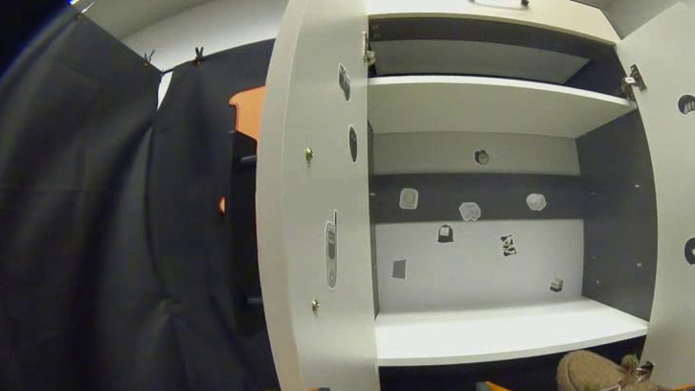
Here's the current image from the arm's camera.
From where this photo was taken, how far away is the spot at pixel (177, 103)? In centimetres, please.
It's 105.0 centimetres away.
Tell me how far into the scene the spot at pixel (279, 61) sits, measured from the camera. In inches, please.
Roughly 6.2 inches from the viewpoint.
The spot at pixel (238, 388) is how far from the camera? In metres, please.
0.904 metres, roughly.
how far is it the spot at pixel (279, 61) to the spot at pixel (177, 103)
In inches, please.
Somewhere around 45.7 inches.
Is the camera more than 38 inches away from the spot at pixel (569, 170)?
no
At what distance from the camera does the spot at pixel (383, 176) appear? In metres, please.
Roughly 0.646 metres.
